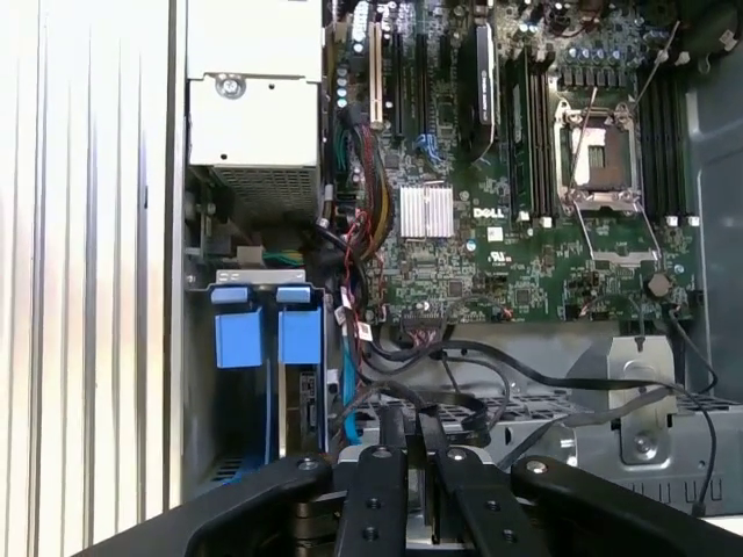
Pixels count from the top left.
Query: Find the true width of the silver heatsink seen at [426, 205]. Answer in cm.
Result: About 4.3 centimeters.
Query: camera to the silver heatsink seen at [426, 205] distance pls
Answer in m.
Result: About 0.374 meters from the camera.
